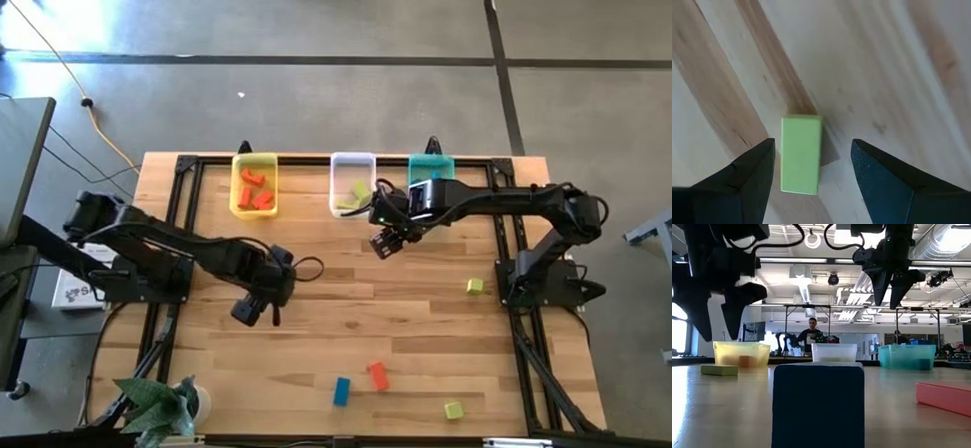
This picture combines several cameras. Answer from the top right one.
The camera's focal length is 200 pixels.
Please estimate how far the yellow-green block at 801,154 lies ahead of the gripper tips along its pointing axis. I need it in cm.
Looks like 3.6 cm.
